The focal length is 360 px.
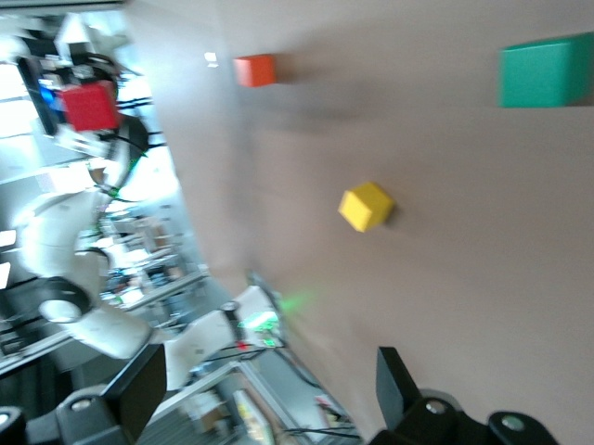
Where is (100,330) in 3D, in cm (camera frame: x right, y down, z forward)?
(-43.6, 23.4, 78.2)

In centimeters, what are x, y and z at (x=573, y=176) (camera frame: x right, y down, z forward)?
(25.1, -4.4, 32.6)

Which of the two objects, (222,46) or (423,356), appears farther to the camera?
(222,46)

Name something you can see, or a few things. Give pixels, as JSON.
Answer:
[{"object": "red block", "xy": [91, 106]}]

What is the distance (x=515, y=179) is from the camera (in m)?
0.369

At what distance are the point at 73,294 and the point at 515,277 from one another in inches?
30.67

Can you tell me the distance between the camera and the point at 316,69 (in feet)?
1.823

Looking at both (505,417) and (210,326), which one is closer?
(505,417)

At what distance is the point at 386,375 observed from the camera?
130 millimetres

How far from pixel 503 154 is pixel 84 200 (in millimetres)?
712

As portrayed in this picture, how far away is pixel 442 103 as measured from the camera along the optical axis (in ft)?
1.330

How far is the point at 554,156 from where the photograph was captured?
33.2cm

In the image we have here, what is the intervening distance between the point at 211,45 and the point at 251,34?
0.196 metres

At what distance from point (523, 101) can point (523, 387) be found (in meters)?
0.369

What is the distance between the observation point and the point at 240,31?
2.273 feet

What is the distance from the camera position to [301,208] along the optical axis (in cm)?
75.4

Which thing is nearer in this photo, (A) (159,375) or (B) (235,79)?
(A) (159,375)

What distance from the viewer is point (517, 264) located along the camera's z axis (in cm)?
40.3
